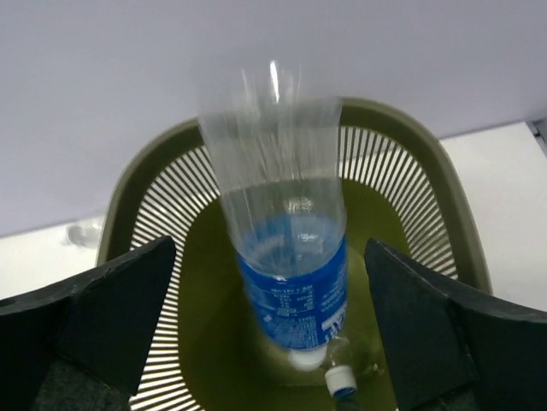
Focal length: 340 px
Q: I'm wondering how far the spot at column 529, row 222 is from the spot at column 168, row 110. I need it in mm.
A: 535mm
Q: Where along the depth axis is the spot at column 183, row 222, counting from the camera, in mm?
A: 327mm
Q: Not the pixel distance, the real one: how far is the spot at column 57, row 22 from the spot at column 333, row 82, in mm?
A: 282mm
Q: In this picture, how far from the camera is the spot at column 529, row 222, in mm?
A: 498mm
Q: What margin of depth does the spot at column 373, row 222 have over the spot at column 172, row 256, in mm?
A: 229mm
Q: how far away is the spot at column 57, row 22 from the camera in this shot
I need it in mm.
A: 281mm
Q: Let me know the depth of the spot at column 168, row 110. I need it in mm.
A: 400mm
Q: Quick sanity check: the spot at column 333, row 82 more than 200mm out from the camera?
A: yes
